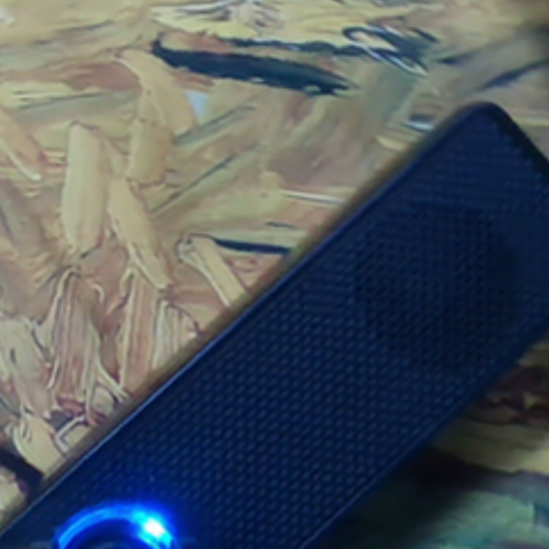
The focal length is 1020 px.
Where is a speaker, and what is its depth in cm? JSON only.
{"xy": [393, 323], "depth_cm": 26.6}
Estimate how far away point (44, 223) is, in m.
0.318
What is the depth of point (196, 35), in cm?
31.9
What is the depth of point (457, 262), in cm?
26.6
